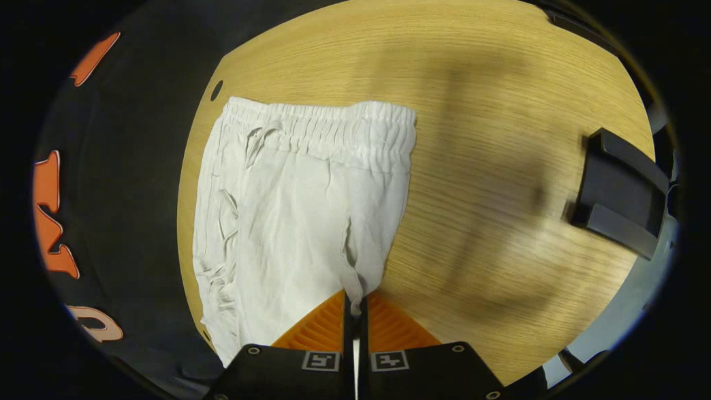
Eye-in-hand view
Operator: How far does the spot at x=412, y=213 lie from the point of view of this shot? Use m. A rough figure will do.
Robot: 0.13
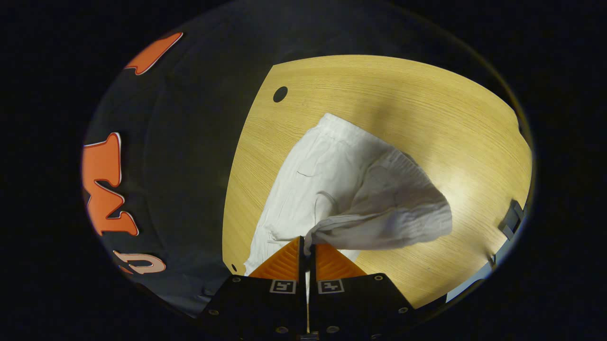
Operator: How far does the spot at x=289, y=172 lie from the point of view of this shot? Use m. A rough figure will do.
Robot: 0.30
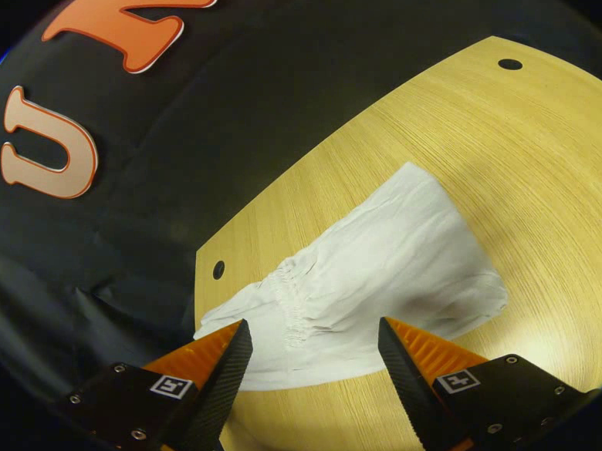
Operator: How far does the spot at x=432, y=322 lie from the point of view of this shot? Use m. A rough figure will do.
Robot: 0.22
